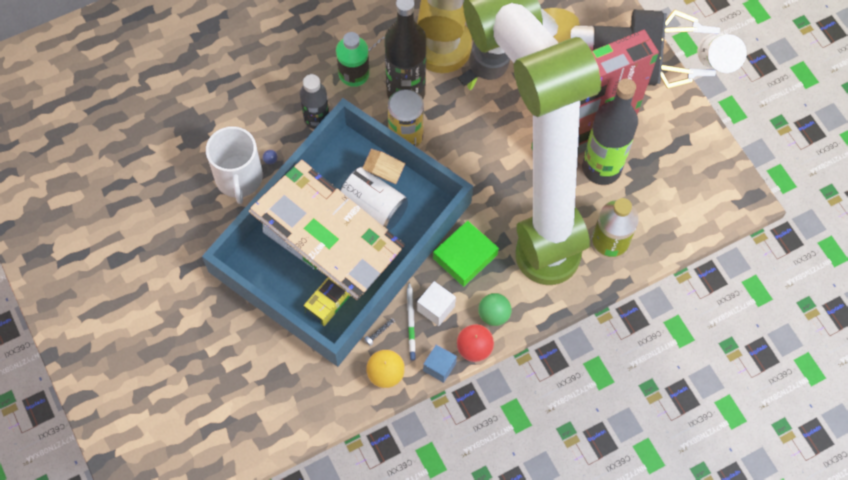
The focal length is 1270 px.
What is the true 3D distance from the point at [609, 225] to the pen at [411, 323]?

about 39 cm

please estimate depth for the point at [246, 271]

about 230 cm

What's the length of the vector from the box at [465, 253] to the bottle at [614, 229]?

about 27 cm

